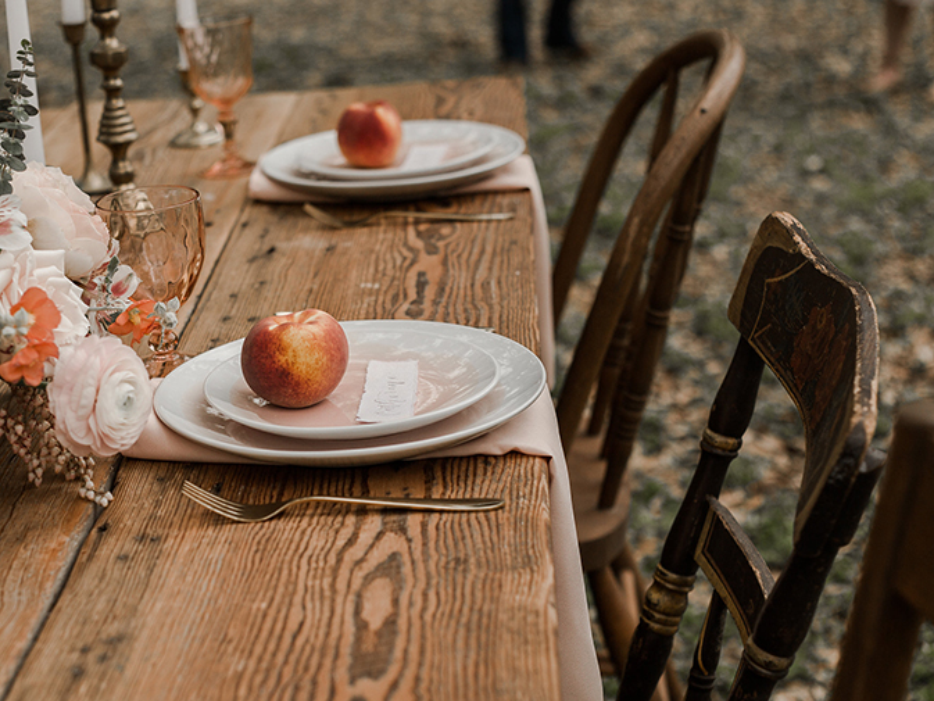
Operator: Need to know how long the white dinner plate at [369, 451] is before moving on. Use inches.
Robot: 10.0 inches
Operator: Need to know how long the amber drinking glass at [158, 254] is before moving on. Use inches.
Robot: 5.3 inches
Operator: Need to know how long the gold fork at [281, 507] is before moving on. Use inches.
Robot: 8.0 inches
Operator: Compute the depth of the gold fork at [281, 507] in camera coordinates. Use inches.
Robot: 43.6 inches
